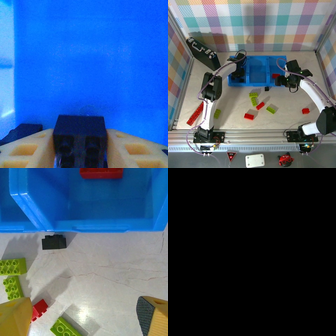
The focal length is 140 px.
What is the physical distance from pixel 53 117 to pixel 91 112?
31mm

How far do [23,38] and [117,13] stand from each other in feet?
0.246

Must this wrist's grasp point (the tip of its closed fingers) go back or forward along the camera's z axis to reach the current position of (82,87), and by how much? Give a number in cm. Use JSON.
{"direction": "forward", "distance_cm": 1.7}

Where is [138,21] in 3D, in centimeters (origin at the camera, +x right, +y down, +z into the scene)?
(4.1, -4.7, 10.4)

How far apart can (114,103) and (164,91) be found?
39mm

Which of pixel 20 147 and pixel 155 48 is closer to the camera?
pixel 20 147

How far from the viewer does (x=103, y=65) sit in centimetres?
10.8

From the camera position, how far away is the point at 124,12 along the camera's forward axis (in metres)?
0.104

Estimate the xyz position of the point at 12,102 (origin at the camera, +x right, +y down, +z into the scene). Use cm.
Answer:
(-5.9, 1.5, 11.0)

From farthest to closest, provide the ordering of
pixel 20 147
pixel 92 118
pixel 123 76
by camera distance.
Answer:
pixel 123 76, pixel 92 118, pixel 20 147

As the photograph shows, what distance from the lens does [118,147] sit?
66 mm

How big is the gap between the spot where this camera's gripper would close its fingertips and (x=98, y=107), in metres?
0.029

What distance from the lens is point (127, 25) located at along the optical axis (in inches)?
4.13

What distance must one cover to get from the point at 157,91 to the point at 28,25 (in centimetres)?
11.3

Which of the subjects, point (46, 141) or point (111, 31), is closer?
point (46, 141)

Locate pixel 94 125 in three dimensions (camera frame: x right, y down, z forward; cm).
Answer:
(0.6, 2.5, 8.2)

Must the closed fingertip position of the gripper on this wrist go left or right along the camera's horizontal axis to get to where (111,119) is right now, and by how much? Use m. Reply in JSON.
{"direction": "right", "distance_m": 0.025}

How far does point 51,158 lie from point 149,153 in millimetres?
52

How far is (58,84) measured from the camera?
110 millimetres

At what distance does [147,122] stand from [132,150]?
4.8cm

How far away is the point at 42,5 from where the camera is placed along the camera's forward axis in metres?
0.104

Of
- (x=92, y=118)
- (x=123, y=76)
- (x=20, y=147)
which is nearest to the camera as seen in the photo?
(x=20, y=147)

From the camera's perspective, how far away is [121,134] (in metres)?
0.081

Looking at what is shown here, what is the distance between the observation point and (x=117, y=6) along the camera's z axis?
10.3 cm

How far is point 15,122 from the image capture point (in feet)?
0.374

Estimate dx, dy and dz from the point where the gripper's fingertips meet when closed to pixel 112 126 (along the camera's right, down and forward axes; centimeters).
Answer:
(2.5, -0.1, 2.0)

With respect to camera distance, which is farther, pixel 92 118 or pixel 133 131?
pixel 133 131
